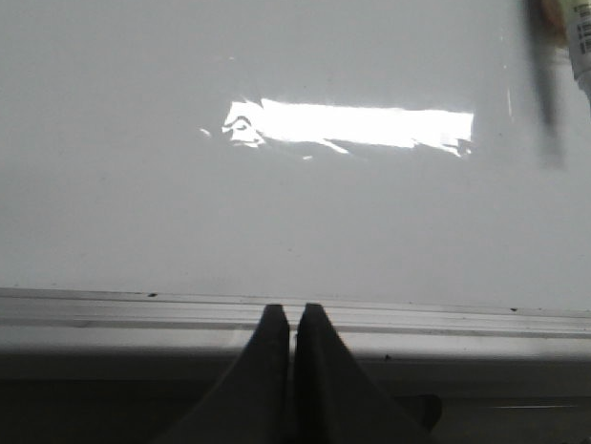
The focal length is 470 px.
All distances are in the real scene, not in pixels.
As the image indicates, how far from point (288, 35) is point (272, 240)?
0.086m

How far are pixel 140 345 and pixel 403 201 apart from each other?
0.357ft

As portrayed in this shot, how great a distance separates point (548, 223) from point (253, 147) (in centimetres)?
12.8

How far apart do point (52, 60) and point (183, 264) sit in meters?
0.086

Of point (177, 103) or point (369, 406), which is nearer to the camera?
point (369, 406)

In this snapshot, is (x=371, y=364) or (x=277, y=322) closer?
(x=277, y=322)

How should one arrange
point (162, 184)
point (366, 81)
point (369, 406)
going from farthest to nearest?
point (366, 81) → point (162, 184) → point (369, 406)

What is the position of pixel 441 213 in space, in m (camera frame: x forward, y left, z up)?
(0.189, -0.059, 0.004)

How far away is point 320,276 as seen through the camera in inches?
6.72

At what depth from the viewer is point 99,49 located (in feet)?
0.560

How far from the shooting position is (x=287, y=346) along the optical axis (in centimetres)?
9.3

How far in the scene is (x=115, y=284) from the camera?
154 mm

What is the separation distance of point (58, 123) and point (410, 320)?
0.140 metres

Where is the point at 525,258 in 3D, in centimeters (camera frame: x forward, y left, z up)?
(19.3, -9.3, -1.5)

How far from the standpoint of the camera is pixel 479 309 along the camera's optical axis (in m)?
0.182

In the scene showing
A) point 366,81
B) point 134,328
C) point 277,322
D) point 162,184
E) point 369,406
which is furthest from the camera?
point 366,81

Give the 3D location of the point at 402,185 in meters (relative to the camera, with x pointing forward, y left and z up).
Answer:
(0.188, -0.043, 0.015)

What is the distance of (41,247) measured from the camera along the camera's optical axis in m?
0.152

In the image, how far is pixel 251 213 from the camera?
0.170 meters

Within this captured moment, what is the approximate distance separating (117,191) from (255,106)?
0.060 meters

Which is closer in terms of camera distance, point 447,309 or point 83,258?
point 83,258

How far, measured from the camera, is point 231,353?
5.66 inches

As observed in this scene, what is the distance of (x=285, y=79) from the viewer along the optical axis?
0.611ft
